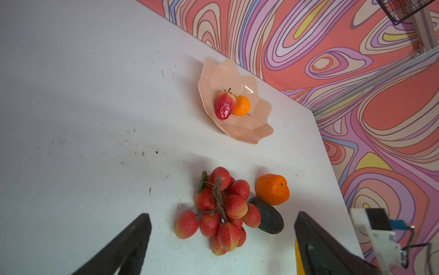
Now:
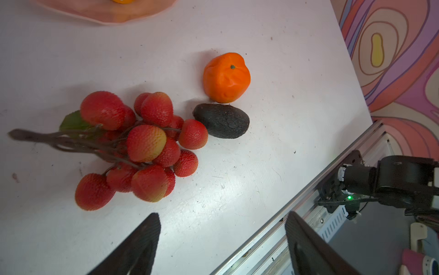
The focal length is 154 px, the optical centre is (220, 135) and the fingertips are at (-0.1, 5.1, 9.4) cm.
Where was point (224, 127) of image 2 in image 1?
[269, 220]
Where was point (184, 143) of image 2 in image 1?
[246, 220]
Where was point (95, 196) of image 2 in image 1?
[188, 228]
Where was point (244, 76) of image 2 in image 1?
[286, 193]
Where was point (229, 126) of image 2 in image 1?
[273, 222]
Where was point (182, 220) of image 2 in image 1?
out of view
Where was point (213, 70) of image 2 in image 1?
[270, 181]
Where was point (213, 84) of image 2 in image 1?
[268, 189]
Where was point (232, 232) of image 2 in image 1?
out of view
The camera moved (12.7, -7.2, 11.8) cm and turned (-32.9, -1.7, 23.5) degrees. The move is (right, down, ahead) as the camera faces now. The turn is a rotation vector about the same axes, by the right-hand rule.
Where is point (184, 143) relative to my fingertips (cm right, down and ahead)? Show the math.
In image 1: (246, 220)
Lens distortion: small
Without the rotation = (246, 220) rotated by (32.9, 1.7, -23.5) degrees = (259, 111)
Shift in x = 259 - 184 = 75 px
Pixels from centre = 259 - 220 = 39 px
Depth = (focal length · move right - pixels from centre · move ahead) / shift = (154 · 12.7 - 39 · 11.8) / 75 = (1955.8 - 460.2) / 75 = 1495.6 / 75 = 19.9 cm
Right of the camera = (x - centre x) · depth / focal length = (184 - 220) · 19.9 / 154 = -4.7 cm
Down from the camera = (y - centre y) · depth / focal length = (143 - 135) · 19.9 / 154 = 1.0 cm
From the fingertips = (right, down, depth) - fingertips = (-4.7, 1.0, 19.9) - (-0.1, 5.1, 9.4) = (-4.6, -4.1, 10.5) cm
Between the fingers? no
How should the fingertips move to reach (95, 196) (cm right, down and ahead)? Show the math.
In image 1: (188, 228)
Lens distortion: small
Without the rotation = (188, 228) rotated by (32.9, 1.7, -23.5) degrees = (214, 135)
Shift in x = 214 - 95 = 119 px
Pixels from centre = 214 - 220 = -6 px
Depth = (focal length · move right - pixels from centre · move ahead) / shift = (154 · 12.7 - (-6) · 11.8) / 119 = (1955.8 - (-70.8)) / 119 = 2026.6 / 119 = 17.0 cm
Right of the camera ≈ -13.8 cm
Down from the camera ≈ 6.4 cm
From the fingertips = (right, down, depth) - fingertips = (-13.8, 6.4, 17.0) - (-0.1, 5.1, 9.4) = (-13.7, 1.3, 7.6) cm
Between the fingers? no
